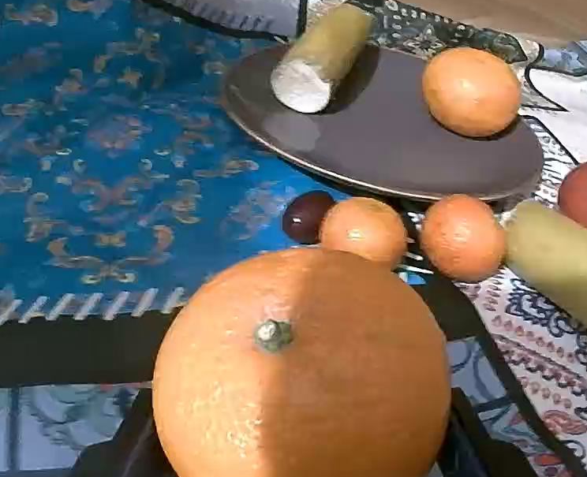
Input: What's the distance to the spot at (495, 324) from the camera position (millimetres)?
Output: 177mm
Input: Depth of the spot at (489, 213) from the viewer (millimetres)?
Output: 187mm
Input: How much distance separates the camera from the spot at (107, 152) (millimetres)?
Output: 230mm
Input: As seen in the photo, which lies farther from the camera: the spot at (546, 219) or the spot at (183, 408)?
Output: the spot at (546, 219)
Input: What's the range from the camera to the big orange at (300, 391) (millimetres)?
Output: 79mm
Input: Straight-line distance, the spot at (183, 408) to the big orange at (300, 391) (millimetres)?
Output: 23mm
